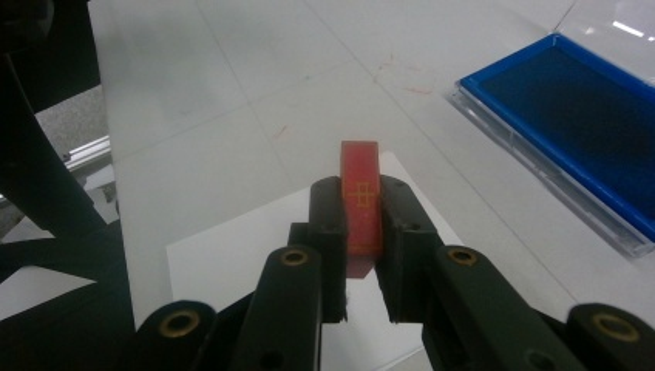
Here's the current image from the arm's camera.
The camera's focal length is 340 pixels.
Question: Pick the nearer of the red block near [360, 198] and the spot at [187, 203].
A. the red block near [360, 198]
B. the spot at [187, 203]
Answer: A

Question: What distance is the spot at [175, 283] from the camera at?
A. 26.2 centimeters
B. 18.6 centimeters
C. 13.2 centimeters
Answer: B

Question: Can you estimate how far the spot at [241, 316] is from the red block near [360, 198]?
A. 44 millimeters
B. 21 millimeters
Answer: A

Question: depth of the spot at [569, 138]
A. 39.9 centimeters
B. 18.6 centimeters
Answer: B

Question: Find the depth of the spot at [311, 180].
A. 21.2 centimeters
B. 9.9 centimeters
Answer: A

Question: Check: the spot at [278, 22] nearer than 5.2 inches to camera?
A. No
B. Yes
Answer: A

